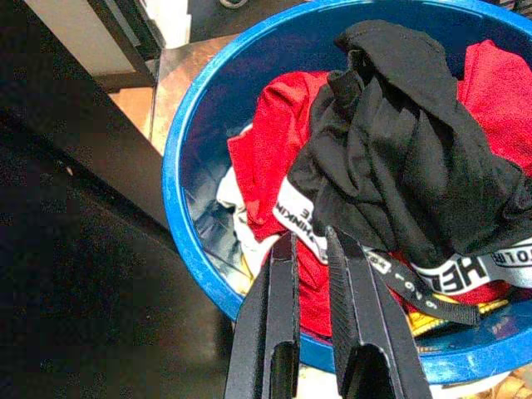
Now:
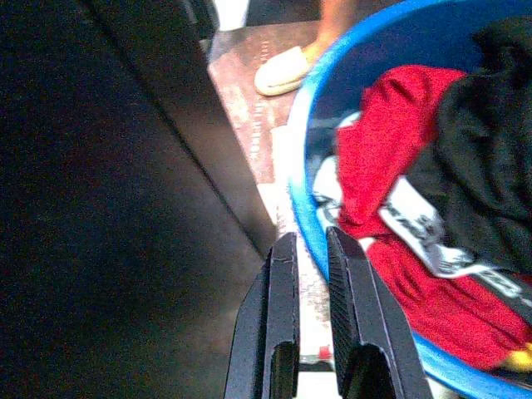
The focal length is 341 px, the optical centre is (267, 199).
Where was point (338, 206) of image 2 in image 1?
[243, 210]
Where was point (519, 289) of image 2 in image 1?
[389, 265]
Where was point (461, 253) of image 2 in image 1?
hidden
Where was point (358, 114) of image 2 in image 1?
[254, 121]
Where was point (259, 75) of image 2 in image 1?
hidden
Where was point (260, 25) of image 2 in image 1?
[204, 40]
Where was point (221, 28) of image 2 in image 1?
[167, 47]
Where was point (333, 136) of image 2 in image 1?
[228, 147]
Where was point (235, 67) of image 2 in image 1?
[184, 83]
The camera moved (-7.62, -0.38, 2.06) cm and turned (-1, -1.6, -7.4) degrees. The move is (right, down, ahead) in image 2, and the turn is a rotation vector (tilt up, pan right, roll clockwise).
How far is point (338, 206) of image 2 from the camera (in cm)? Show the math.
Match in image 1: (243, 210)
Lens distortion: small
Corrected for the turn = (243, 210) rotated by (1, 1.6, 7.4) degrees = (252, 201)
Parallax in x = 252 - 338 = -86 px
Pixels from centre = 252 - 267 = -15 px
Depth = (focal length * move right - pixels from centre * move ahead) / parallax = (341 * (-7.62) - (-15) * 2.06) / (-86) = (-2598.42 - (-30.9)) / (-86) = -2567.52 / (-86) = 29.9 cm
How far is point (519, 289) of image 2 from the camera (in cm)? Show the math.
Match in image 1: (389, 265)
Lens distortion: small
Corrected for the turn = (389, 265) rotated by (1, 1.6, 7.4) degrees = (390, 275)
Parallax in x = 390 - 519 = -129 px
Pixels from centre = 390 - 267 = 123 px
Depth = (focal length * move right - pixels from centre * move ahead) / parallax = (341 * (-7.62) - 123 * 2.06) / (-129) = (-2598.42 - 253.38) / (-129) = -2851.8 / (-129) = 22.1 cm
